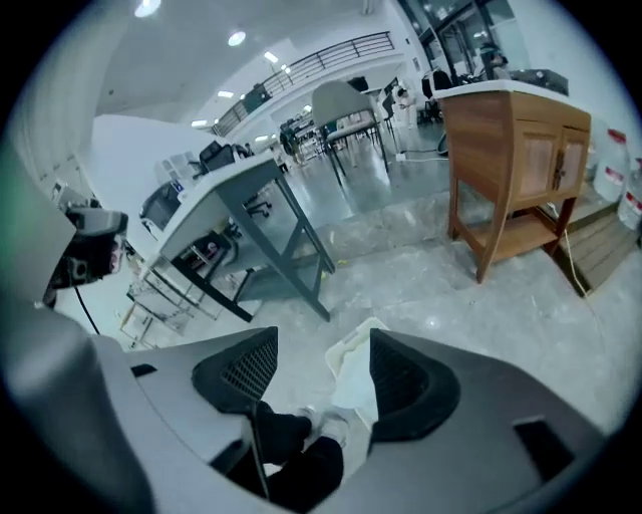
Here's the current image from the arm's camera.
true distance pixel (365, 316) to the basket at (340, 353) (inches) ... 9.4
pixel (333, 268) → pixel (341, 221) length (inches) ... 13.1
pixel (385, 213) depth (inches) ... 30.7
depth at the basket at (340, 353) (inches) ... 21.0
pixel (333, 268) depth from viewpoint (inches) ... 40.2
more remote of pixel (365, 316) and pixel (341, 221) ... pixel (341, 221)
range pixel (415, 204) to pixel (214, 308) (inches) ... 78.8
